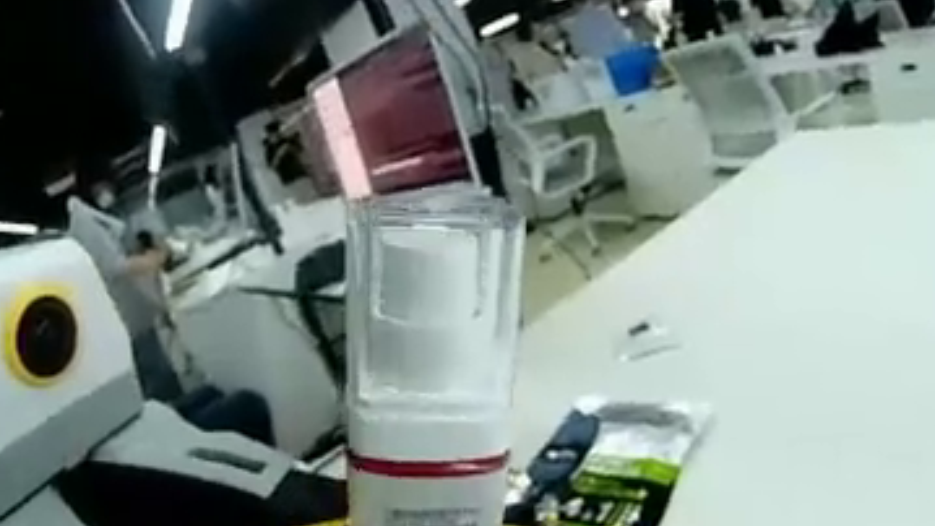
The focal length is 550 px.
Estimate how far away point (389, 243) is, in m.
0.085
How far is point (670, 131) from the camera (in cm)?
240.5
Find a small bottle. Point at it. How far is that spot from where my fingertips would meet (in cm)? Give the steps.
Where the fingertips would meet: at (461, 503), depth ≈ 12.8 cm
Small bottle: at (436, 256), depth ≈ 8.4 cm
Ahead = object depth − fingertip depth = 8.4 − 12.8 = -4.4 cm
Right of the fingertips ≈ -0.8 cm
Down from the fingertips ≈ -5.9 cm
Distance = √(ahead² + right² + down²) = √((-4.4)² + (-0.8)² + (-5.9)²) = 7.4 cm
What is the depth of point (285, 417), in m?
1.702
